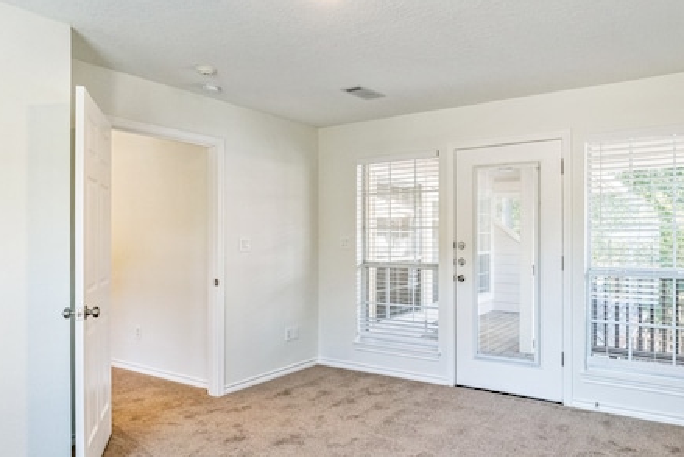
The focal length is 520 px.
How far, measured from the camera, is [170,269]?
15.8ft

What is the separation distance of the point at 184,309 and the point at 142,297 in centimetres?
63

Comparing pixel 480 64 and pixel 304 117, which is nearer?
pixel 480 64

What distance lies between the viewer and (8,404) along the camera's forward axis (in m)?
2.62

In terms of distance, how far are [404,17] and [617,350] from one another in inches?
107

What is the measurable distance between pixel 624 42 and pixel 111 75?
10.5 feet

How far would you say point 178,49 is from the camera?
10.4ft

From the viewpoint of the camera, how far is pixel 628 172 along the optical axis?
352cm

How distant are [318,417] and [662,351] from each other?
244cm

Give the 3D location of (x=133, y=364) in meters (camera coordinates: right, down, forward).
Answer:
(-1.98, 1.30, 5.14)

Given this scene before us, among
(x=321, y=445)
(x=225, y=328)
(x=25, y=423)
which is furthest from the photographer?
(x=225, y=328)

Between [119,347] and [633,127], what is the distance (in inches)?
195

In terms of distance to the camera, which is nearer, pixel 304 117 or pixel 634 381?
pixel 634 381

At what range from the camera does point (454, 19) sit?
2625 mm

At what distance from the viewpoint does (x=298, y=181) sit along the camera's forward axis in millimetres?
5067

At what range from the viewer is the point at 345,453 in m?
3.04

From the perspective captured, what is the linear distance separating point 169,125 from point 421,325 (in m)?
2.64

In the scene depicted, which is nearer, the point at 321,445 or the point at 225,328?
the point at 321,445

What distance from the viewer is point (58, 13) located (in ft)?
9.00

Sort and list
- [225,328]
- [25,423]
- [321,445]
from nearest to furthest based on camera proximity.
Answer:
[25,423]
[321,445]
[225,328]

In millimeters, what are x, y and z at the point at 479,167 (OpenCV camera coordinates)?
(1151, -506, 4259)

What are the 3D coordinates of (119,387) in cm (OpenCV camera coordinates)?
(-187, 135, 455)

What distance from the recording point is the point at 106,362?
3.29m
